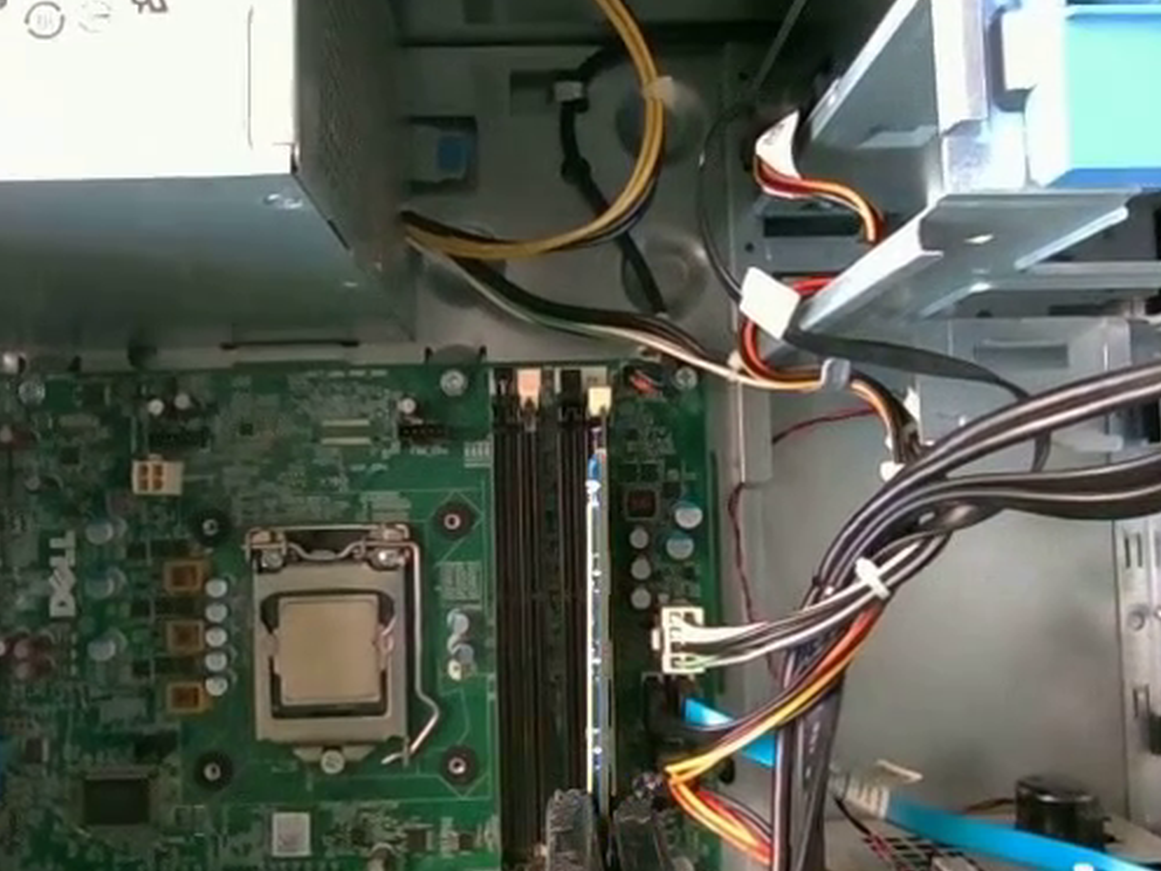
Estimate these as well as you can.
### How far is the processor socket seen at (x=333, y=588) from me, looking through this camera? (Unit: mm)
The distance between the lens and the processor socket seen at (x=333, y=588) is 283 mm.

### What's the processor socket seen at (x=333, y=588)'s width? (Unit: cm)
The breadth of the processor socket seen at (x=333, y=588) is about 5.0 cm.

